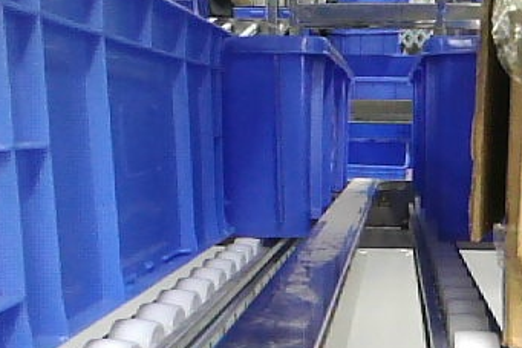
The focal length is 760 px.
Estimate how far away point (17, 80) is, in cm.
28.1
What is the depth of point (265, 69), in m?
0.601
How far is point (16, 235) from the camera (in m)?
0.273
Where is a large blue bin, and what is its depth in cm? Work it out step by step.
Position in the image: (285, 92)
Edge pixels: (282, 235), (288, 38)
Span in pixels = √((288 − 282)² + (235 − 38)²) = 197 px
Actual span ≈ 16.4 cm
Distance = focal length × actual span ÷ span in pixels = 760 × 16.4 ÷ 197 = 63.3 cm
